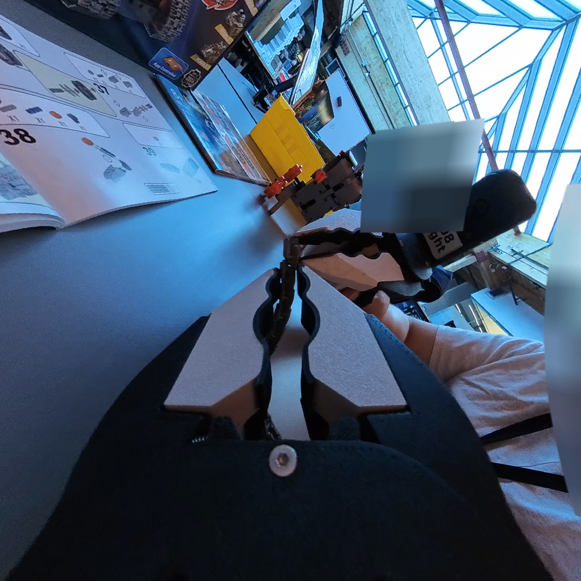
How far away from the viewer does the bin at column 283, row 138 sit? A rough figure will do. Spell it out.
five hundred forty-five millimetres
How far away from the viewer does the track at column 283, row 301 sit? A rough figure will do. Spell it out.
one hundred thirty-five millimetres
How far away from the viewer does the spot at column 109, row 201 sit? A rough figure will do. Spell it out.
one hundred thirty-nine millimetres
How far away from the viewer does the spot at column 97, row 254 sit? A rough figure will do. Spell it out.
one hundred twenty-five millimetres
